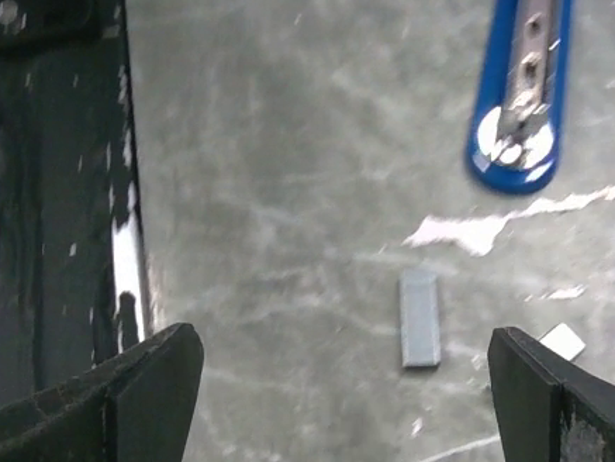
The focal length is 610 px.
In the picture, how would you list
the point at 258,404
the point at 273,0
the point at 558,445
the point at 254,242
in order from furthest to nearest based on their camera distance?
the point at 273,0 → the point at 254,242 → the point at 258,404 → the point at 558,445

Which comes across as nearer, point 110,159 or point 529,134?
point 529,134

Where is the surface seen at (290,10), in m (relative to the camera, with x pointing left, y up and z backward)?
(0.007, 0.104, -0.297)

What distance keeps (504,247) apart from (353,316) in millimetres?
63

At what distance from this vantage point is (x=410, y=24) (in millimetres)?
282

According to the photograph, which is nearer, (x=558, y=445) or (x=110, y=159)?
(x=558, y=445)

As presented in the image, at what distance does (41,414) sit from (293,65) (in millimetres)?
215

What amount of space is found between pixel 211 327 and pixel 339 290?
50 mm

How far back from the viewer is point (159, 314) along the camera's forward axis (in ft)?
0.785

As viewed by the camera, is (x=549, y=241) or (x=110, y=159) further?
(x=110, y=159)

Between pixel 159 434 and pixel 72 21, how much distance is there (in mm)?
239

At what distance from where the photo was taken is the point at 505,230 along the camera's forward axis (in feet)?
0.756

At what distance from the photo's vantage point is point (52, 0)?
1.018 ft

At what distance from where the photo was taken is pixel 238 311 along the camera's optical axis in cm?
23.4

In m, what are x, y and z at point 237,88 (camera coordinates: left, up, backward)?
(0.030, 0.063, -0.281)

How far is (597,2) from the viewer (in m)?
0.271

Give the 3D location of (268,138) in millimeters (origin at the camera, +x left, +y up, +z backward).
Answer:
(16, 39, -267)

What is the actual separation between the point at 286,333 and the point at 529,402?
130 mm

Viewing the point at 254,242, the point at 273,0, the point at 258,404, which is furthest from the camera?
the point at 273,0

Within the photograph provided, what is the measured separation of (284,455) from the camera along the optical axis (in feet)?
0.683

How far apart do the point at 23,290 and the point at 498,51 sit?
0.220 m

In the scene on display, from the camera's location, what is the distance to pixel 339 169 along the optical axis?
0.835 ft

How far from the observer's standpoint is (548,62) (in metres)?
0.229
